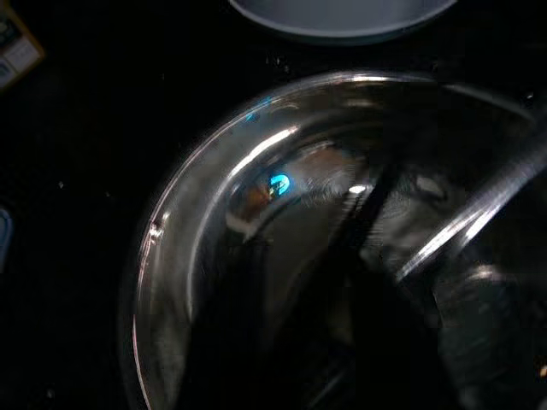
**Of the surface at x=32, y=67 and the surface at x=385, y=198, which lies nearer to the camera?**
The surface at x=385, y=198.

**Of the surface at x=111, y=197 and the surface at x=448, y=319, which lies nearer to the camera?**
The surface at x=448, y=319.

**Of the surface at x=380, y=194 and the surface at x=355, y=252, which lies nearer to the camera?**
The surface at x=355, y=252.

